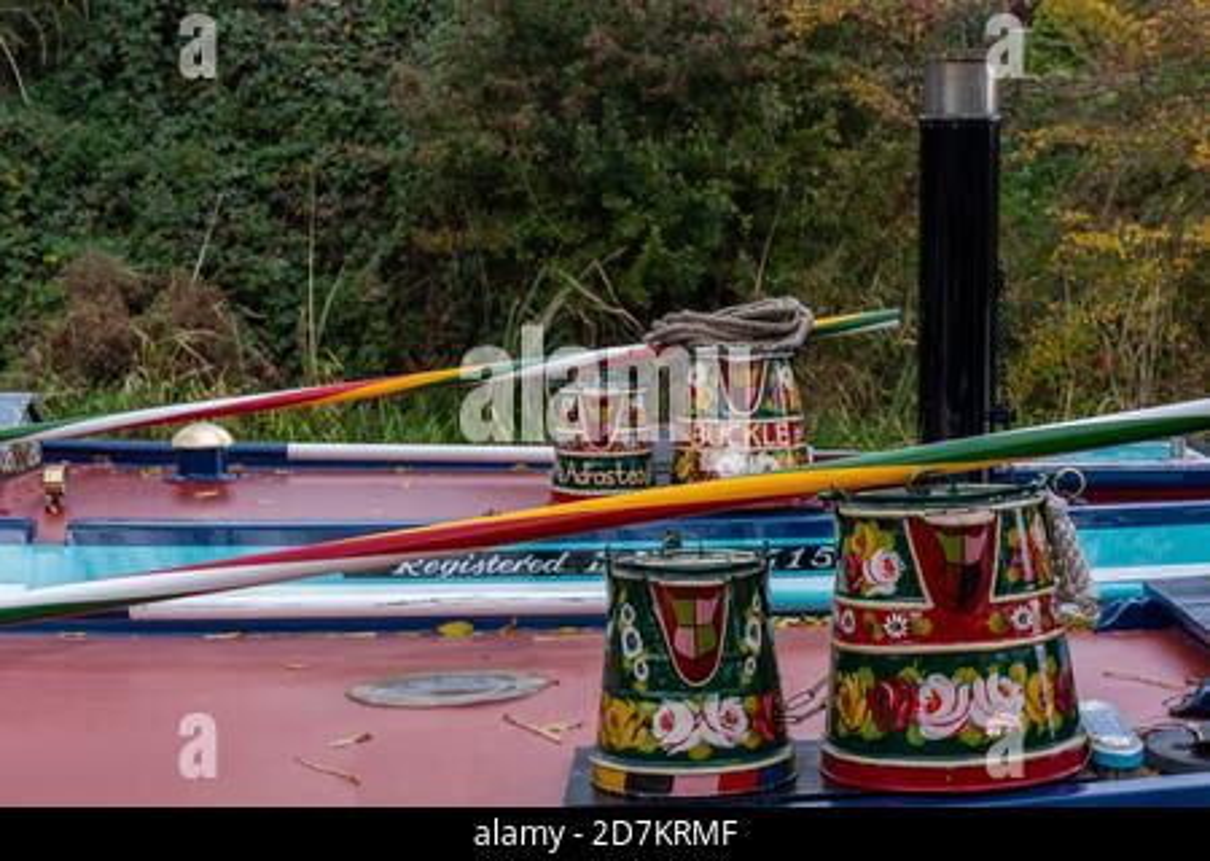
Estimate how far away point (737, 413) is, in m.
4.734
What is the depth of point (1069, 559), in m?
3.336
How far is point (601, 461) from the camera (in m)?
5.020
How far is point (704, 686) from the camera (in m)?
2.934
